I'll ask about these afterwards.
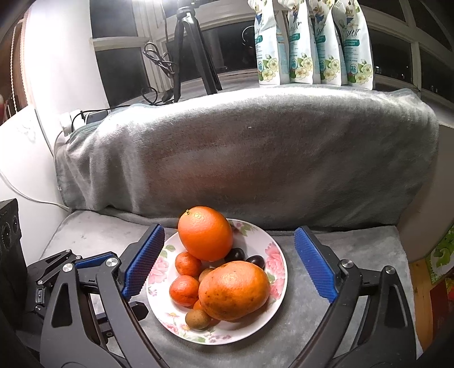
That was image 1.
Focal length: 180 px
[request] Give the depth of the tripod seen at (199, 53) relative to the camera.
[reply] approximately 8 inches
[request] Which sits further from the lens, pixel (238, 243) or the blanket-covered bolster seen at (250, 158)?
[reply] pixel (238, 243)
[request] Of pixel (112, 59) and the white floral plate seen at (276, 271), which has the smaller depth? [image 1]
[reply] the white floral plate seen at (276, 271)
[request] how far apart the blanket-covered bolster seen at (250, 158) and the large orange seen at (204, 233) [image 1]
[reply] approximately 4 inches
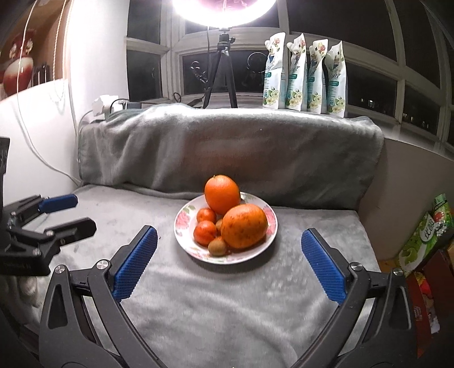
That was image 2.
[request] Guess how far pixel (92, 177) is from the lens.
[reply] approximately 17 inches
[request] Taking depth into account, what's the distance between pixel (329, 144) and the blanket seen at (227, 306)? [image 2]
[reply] approximately 12 inches
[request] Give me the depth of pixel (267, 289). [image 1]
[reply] approximately 5 inches
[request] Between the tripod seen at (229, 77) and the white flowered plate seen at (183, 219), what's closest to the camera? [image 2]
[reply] the white flowered plate
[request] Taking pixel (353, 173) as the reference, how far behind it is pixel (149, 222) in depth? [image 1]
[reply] approximately 6 inches
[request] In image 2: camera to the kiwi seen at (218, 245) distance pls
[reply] approximately 9 inches
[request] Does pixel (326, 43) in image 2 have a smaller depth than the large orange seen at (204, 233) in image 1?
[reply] no
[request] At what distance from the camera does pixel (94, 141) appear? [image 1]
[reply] approximately 9 inches
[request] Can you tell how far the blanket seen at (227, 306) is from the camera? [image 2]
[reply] approximately 7 inches
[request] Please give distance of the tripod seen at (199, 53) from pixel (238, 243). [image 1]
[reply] approximately 11 inches
